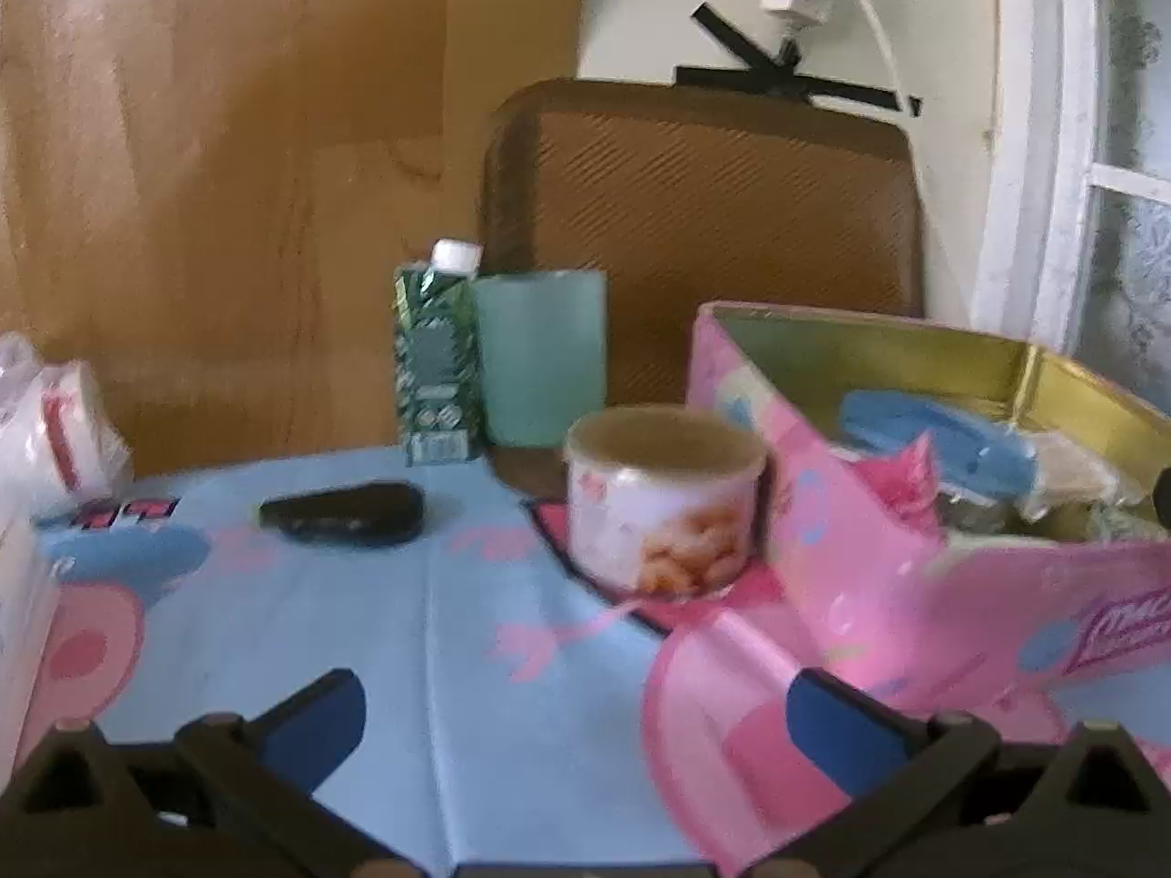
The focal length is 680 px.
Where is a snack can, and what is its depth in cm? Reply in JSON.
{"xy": [661, 481], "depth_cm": 26.4}
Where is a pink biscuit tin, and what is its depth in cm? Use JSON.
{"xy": [923, 621], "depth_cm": 19.9}
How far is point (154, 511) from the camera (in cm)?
33.4
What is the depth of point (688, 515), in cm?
26.8
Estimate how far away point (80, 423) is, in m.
0.30
